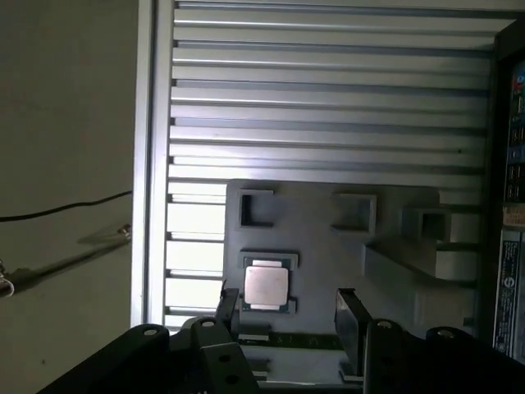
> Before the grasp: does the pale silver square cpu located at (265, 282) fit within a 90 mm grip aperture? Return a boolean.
true
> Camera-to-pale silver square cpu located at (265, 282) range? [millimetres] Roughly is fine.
Roughly 318 mm.
